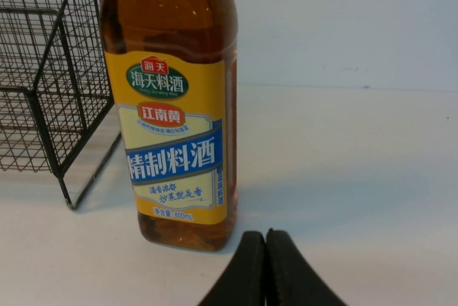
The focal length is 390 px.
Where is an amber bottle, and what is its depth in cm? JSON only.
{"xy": [169, 36], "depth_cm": 21.4}
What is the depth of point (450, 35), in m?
0.536
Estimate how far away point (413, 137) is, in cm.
48.5
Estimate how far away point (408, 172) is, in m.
0.425
